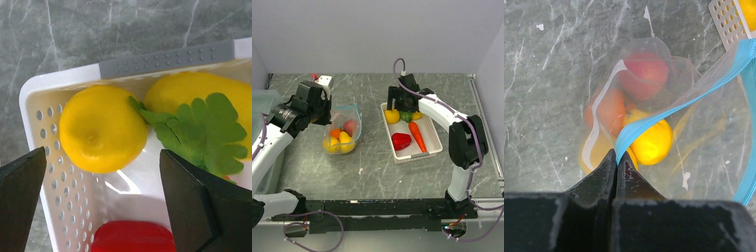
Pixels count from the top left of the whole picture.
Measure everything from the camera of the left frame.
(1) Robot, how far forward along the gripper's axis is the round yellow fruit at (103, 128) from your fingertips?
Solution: 2.5 cm.
